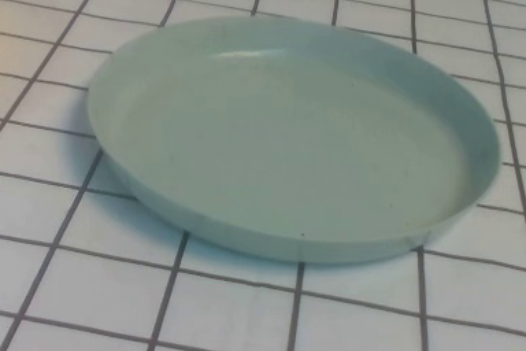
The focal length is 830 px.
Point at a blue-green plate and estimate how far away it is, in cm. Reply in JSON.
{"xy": [284, 139], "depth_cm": 40.6}
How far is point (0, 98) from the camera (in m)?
0.41
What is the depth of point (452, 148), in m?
0.41
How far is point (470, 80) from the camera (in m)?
0.47
